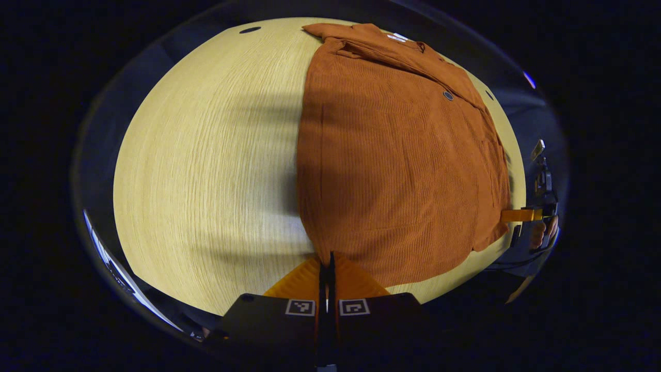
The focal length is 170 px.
Prompt: What's the straight distance from the orange ribbed jacket at (403, 155) over to the wooden table at (206, 155)? Reply in plain English.
Response: Somewhere around 0.227 m.

Prompt: Work out how far the wooden table at (206, 155) is from the camera's viewpoint. Reply in plain English.
Response: Roughly 0.147 m.

Prompt: Is the orange ribbed jacket at (403, 155) in excess of 0.34 m from the lens? (yes/no)
Response: No.

Prompt: distance from camera to point (260, 198)? Reply in plain English.
Response: 0.151 m from the camera.

